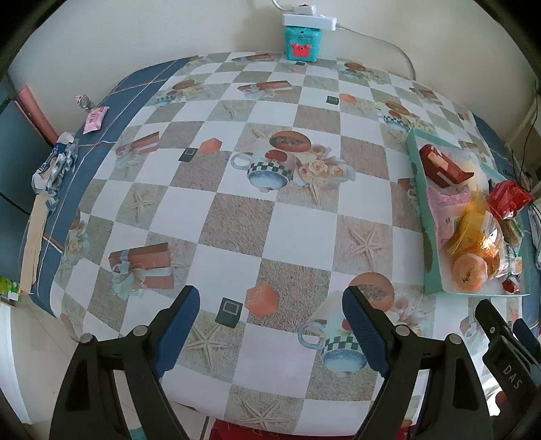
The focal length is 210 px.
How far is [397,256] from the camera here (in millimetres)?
186

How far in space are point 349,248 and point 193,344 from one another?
0.173m

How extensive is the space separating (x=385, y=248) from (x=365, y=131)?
174 mm

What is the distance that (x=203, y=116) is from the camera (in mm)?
275

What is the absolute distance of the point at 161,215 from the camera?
0.213m

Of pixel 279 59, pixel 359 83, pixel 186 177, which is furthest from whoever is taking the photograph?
pixel 279 59

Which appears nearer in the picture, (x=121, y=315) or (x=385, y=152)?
(x=121, y=315)

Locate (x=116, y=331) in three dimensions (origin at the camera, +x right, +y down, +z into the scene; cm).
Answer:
(-16.8, 10.9, 16.3)

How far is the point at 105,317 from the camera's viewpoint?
16.9cm

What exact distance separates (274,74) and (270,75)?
0.033ft

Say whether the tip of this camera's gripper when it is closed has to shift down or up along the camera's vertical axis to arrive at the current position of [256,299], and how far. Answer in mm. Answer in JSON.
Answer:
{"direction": "down", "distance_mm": 24}

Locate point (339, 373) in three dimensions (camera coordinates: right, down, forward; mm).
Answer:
(63, 126, 148)

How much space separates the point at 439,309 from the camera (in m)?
0.159

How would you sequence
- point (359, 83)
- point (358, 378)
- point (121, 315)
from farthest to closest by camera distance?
point (359, 83)
point (121, 315)
point (358, 378)

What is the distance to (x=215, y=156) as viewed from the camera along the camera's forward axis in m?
0.241

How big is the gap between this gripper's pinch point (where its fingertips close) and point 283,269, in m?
0.058

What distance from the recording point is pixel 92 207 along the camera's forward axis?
0.740 ft

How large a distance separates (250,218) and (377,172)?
0.541 ft

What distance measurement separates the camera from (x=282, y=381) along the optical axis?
0.486 feet

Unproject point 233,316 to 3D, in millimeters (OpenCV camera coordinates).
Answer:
(-32, 74, 172)

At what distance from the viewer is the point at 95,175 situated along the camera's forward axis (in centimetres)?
25.0

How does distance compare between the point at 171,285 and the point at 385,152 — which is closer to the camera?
the point at 171,285

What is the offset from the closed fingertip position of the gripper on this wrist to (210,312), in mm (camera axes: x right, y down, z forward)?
(-53, 38, 43)

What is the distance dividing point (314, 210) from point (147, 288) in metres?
0.191

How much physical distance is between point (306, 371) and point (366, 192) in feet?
0.634

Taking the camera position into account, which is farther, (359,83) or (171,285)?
(359,83)

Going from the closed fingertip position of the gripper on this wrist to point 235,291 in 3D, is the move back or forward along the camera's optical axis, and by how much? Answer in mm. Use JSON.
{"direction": "forward", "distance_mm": 50}
